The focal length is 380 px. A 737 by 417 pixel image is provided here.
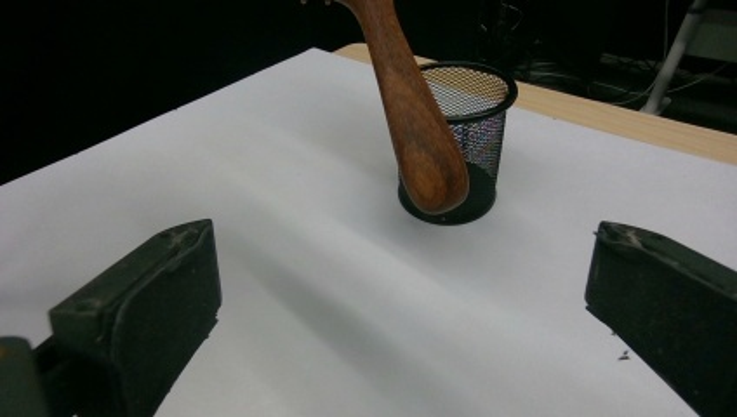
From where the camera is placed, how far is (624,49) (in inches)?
66.21

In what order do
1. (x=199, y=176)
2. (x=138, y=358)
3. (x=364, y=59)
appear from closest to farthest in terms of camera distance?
(x=138, y=358) → (x=199, y=176) → (x=364, y=59)

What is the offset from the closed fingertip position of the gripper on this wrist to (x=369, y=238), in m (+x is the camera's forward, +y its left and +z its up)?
(0.186, 0.007, -0.015)

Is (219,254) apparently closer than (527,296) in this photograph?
No

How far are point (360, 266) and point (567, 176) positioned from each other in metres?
0.199

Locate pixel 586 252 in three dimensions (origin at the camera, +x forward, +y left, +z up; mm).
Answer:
(267, -156, -31)

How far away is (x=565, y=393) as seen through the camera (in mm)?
201

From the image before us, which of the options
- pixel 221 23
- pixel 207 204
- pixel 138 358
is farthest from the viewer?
pixel 221 23

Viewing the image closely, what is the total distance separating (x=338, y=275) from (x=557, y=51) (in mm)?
1799

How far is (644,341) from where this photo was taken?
0.239 feet

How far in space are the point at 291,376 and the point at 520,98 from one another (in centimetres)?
41.5

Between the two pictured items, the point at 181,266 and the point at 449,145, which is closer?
the point at 181,266

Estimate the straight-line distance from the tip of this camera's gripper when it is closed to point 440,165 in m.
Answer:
0.069

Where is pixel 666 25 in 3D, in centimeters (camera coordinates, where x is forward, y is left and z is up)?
(145.2, -116.3, 71.4)

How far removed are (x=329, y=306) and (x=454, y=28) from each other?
1540 millimetres

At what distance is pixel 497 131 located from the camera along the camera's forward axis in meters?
0.257

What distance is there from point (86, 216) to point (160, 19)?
0.548 m

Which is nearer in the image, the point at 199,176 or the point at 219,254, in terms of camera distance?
the point at 219,254

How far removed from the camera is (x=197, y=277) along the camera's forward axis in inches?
2.91

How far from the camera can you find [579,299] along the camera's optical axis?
0.241 metres

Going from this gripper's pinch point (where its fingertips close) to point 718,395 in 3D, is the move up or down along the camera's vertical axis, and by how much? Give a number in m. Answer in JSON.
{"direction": "down", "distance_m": 0.022}

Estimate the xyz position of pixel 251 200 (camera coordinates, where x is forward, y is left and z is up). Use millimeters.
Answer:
(348, 107, 8)

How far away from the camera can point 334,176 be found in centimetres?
36.1

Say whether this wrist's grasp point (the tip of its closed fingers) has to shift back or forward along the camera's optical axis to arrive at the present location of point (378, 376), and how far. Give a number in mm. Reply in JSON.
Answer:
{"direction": "forward", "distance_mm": 106}

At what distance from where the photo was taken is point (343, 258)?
0.941 ft

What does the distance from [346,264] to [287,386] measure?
93mm

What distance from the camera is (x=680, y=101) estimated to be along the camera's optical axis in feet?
5.113
